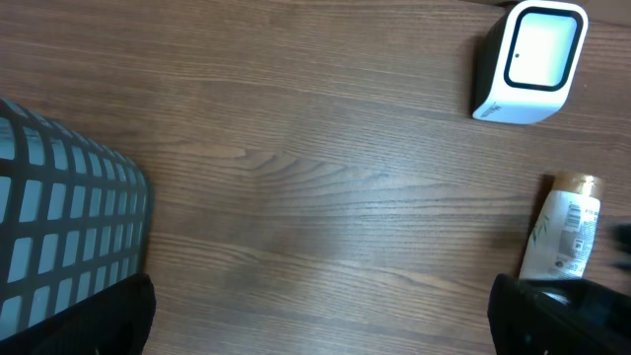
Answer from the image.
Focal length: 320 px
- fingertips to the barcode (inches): 16.0
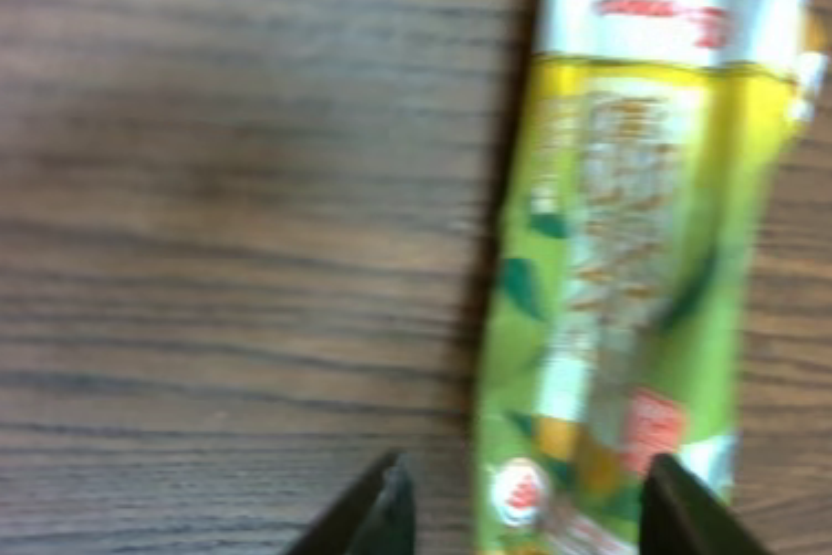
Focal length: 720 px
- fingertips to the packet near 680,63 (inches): 3.6
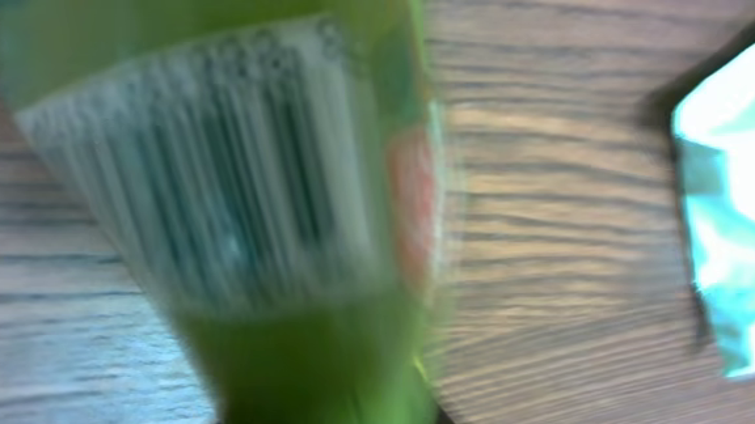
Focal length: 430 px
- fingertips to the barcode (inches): 2.0
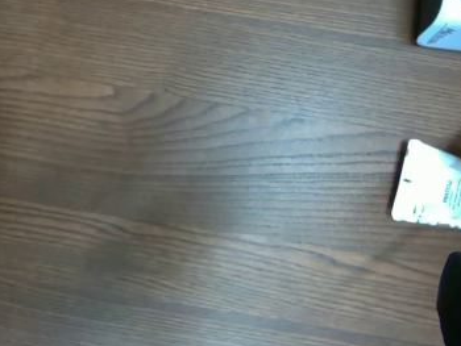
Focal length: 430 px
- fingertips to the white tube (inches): 15.5
